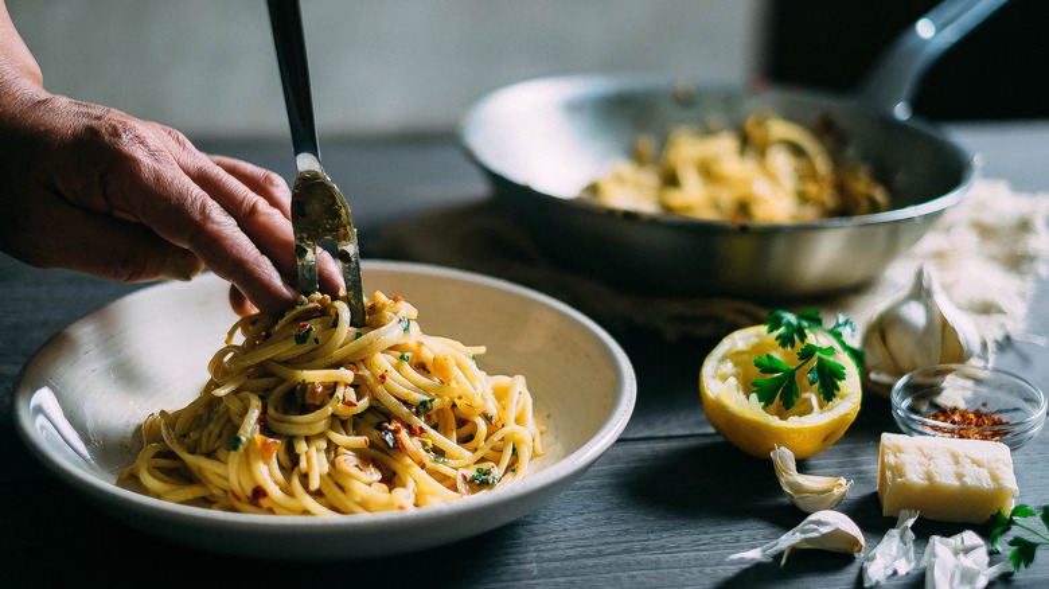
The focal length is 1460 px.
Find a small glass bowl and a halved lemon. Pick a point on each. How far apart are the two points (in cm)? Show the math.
Small glass bowl: at (970, 401), depth: about 63.2 cm
Halved lemon: at (773, 418), depth: about 57.7 cm
Difference across the image: about 9.4 cm
Depth difference = 63.2 - 57.7 = 5.5 cm
Distance = sqrt(difference across the image^2 + depth difference^2) = sqrt(9.4^2 + 5.5^2) = 10.9 cm
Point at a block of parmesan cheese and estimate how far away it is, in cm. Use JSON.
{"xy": [946, 478], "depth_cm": 55.0}
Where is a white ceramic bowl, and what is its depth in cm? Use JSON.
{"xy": [192, 326], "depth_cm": 64.4}
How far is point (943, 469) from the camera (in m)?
0.553
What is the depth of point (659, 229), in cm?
69.0
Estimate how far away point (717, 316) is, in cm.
72.3
